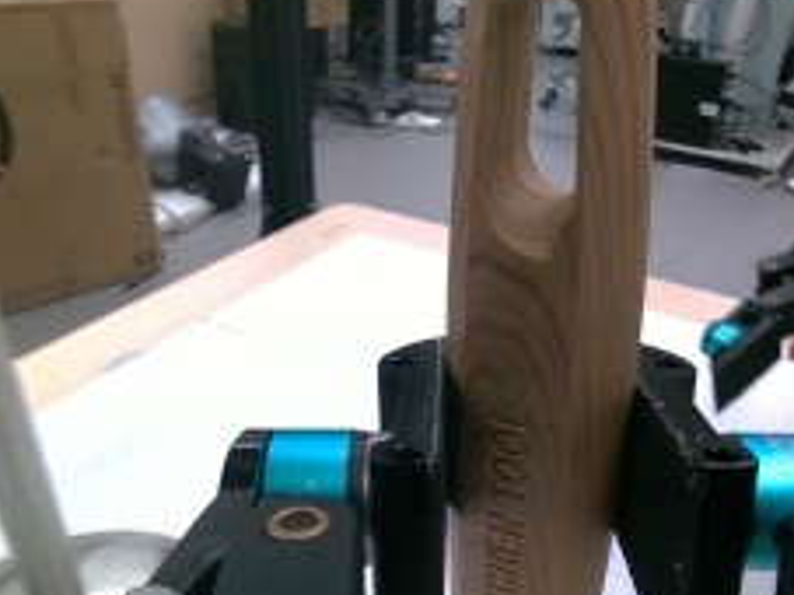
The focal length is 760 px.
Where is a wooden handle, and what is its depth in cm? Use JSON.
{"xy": [543, 243], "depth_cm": 8.5}
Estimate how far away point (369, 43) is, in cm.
358.8
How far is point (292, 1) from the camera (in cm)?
127.3
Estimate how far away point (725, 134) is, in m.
3.127
